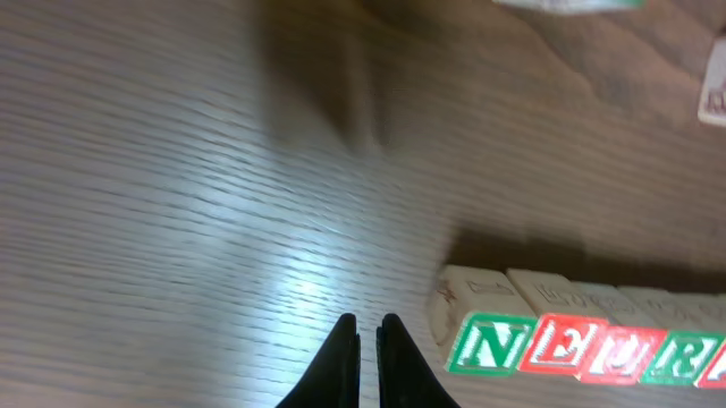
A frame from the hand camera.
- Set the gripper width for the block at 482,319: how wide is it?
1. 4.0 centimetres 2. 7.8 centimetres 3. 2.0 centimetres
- 1.
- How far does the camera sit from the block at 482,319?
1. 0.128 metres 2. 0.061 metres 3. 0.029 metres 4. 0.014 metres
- 1.
